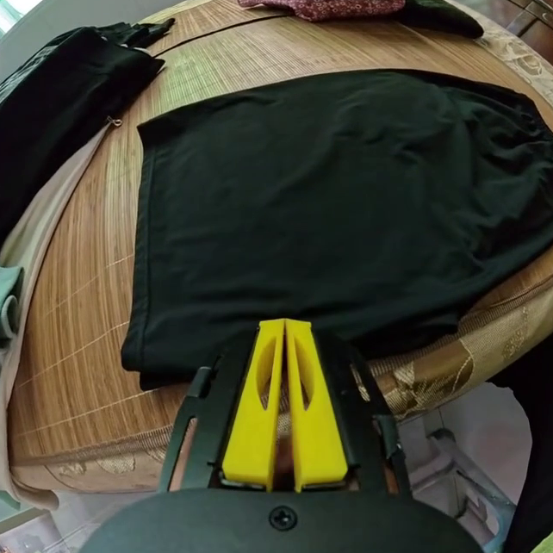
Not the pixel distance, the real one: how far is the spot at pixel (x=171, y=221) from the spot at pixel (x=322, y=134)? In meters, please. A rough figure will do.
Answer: 0.18
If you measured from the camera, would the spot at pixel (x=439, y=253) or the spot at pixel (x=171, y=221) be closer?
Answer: spot at pixel (x=439, y=253)
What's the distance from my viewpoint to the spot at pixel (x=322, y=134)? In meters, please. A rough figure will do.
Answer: 0.24
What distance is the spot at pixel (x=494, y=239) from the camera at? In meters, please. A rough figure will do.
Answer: 0.17
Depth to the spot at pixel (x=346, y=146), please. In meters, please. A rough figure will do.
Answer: 0.22
